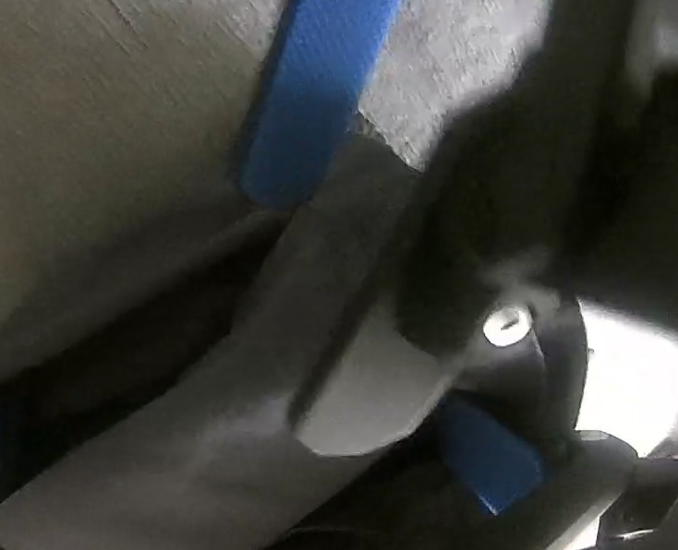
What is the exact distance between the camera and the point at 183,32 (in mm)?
173

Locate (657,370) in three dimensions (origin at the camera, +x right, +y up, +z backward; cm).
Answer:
(21.2, -6.4, -41.9)

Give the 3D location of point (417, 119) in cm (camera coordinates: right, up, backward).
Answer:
(2.8, 5.3, -23.5)

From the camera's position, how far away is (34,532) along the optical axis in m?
0.117

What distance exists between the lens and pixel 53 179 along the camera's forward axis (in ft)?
0.524

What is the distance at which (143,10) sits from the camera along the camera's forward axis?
0.166 m

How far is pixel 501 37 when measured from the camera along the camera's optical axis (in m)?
0.246

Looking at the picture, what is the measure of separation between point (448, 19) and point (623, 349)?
0.232m

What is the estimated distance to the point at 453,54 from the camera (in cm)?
23.6

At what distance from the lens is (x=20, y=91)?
15.1cm

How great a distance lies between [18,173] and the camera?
0.154m

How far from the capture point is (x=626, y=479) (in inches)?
3.33

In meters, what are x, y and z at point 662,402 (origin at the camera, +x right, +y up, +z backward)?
(0.232, -0.091, -0.445)
